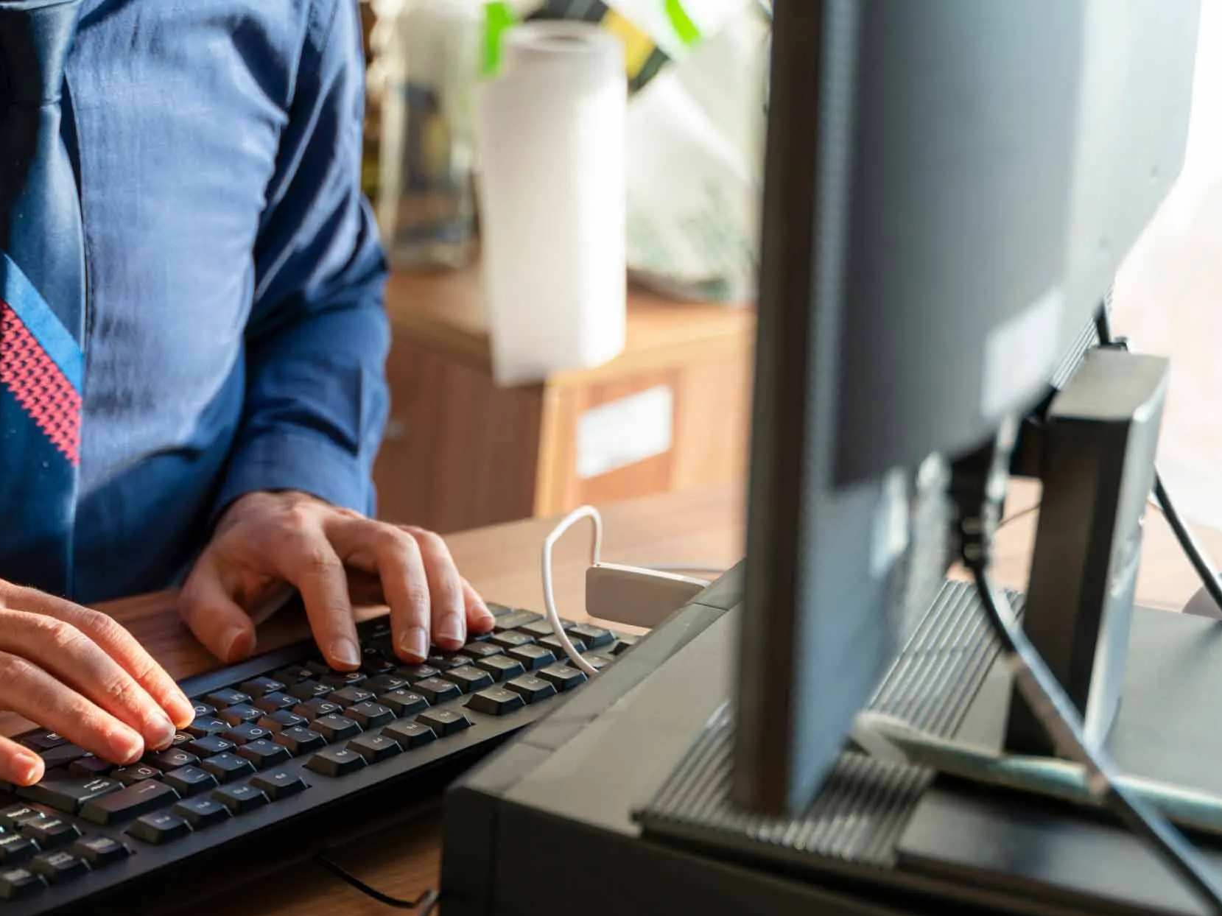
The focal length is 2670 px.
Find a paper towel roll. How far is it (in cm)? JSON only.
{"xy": [557, 200], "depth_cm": 183.0}
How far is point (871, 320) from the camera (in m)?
0.665
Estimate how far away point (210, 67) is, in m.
1.333
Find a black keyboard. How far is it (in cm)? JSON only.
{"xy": [71, 839], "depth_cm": 90.5}
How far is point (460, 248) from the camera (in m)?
2.217
